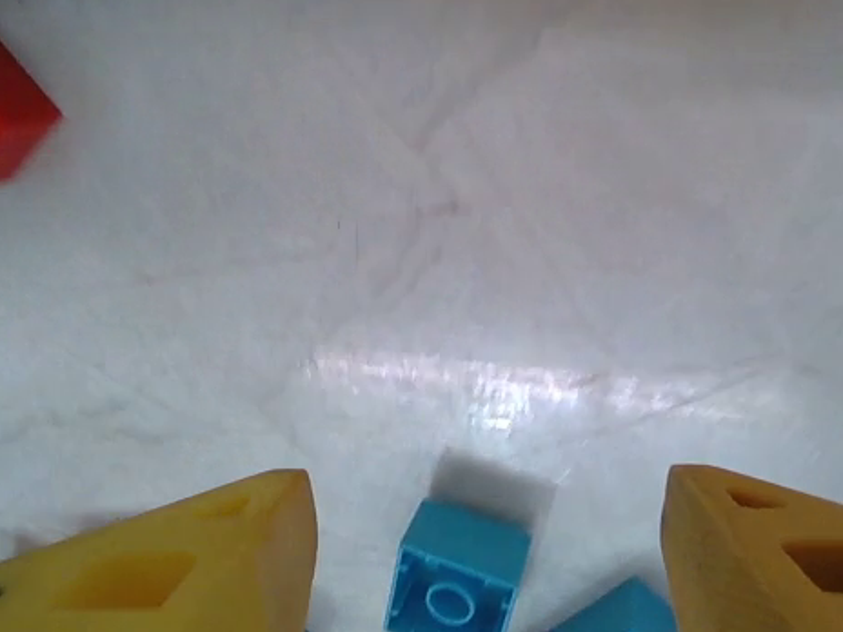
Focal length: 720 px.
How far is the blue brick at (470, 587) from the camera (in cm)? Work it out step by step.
True size ≈ 3.2 cm
Endpoints: (396, 566), (515, 600)
Size in the image = √((515 − 396)² + (600 − 566)²) = 124 px
Depth = focal length × true size ÷ size in the image = 720 × 3.2 ÷ 124 = 18.6 cm
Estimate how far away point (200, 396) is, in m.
0.213
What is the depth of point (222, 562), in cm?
6.7
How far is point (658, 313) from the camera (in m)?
0.167
